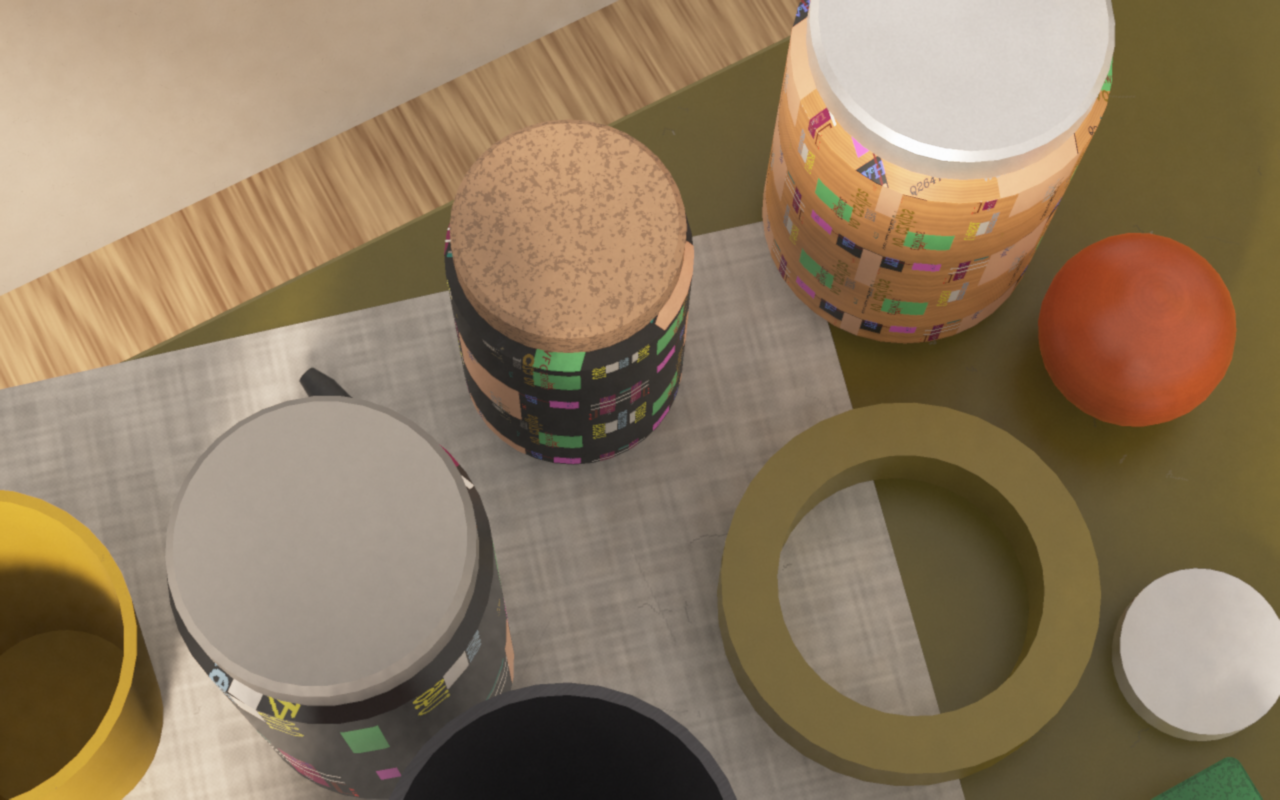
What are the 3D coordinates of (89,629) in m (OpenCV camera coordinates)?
(-0.158, 0.066, 0.627)

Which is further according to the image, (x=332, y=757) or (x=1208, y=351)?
(x=1208, y=351)

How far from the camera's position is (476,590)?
50.6cm

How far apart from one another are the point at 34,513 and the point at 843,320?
245 millimetres

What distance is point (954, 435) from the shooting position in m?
0.633

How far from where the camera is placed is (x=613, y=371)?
0.573 metres

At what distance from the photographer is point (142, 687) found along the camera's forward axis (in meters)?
0.557

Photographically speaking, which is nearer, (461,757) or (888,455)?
(461,757)

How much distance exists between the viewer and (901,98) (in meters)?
0.547

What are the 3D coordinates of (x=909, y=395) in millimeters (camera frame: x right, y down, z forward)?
(82, -1, 663)

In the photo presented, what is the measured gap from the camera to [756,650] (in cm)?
61.2

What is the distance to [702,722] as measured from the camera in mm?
630

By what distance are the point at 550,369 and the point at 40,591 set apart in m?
0.159

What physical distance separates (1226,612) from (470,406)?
9.08 inches

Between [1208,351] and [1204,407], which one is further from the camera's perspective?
[1204,407]

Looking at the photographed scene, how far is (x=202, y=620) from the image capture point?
48.6 cm

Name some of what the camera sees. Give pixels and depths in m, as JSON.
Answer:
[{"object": "jar", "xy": [570, 289], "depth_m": 0.552}]

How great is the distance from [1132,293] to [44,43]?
28.33 inches
